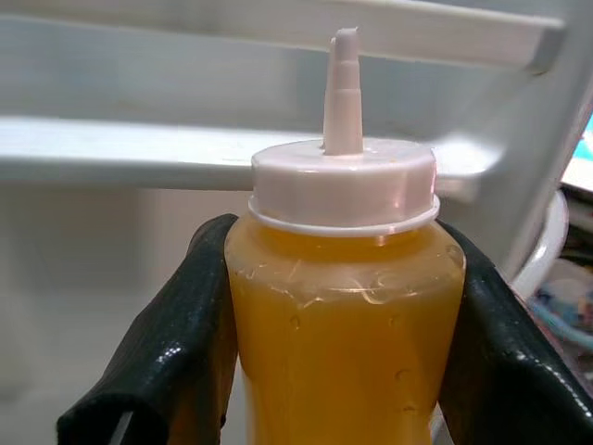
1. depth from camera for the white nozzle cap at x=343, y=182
5.7 cm
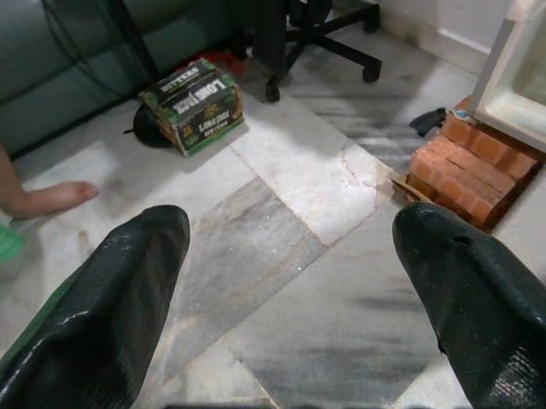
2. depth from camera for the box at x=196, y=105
98.1 cm
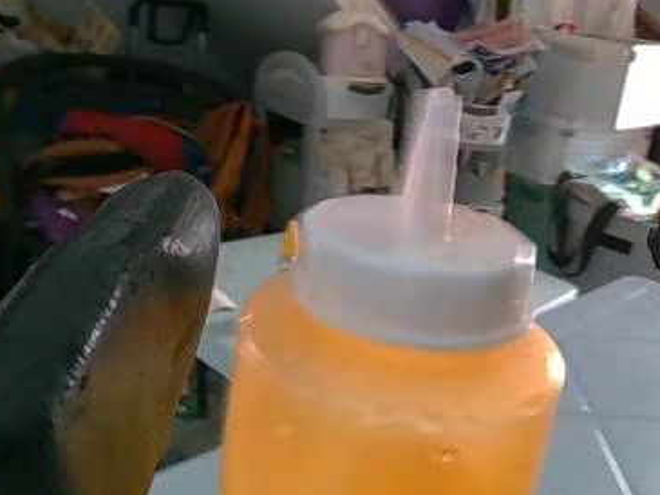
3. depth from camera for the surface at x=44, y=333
6.7 cm
